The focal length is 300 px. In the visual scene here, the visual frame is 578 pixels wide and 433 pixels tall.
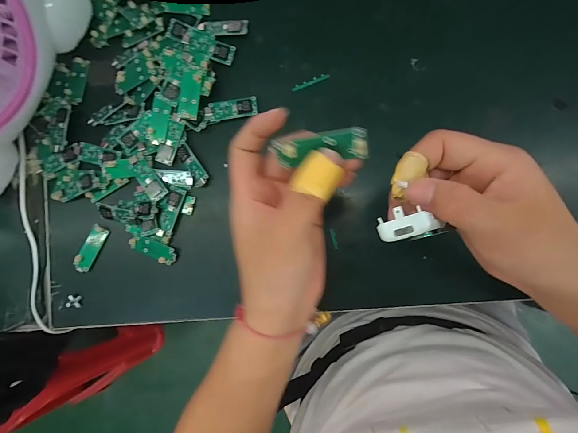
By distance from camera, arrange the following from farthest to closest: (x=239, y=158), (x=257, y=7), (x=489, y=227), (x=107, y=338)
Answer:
(x=107, y=338)
(x=257, y=7)
(x=239, y=158)
(x=489, y=227)

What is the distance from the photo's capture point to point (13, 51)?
310 millimetres

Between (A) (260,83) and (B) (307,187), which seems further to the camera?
(A) (260,83)

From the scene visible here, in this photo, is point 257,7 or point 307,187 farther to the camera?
point 257,7

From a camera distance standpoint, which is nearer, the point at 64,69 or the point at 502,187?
the point at 502,187

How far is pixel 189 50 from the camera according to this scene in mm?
295

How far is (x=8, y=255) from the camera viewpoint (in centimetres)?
32.4

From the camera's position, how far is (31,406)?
2.478 feet

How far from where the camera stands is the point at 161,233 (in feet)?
0.985

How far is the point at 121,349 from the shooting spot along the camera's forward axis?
0.949 metres

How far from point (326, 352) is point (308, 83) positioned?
1.011 ft

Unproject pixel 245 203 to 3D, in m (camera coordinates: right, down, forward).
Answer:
(-0.026, -0.008, 0.181)

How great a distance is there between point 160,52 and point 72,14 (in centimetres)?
10.3

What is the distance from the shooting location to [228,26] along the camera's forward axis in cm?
30.3

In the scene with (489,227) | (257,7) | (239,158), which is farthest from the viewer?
(257,7)

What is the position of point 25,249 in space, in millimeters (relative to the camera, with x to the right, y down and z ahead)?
(-280, 35, 320)

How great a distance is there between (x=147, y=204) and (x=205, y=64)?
0.489 ft

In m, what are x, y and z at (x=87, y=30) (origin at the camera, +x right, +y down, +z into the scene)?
(-0.215, -0.198, 0.319)

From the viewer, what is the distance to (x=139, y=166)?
0.992ft

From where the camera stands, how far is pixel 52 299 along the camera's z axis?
0.323 m

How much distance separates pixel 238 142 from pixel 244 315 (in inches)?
4.34

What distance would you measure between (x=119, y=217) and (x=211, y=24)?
8.61 inches

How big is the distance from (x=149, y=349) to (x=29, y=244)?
0.843 m
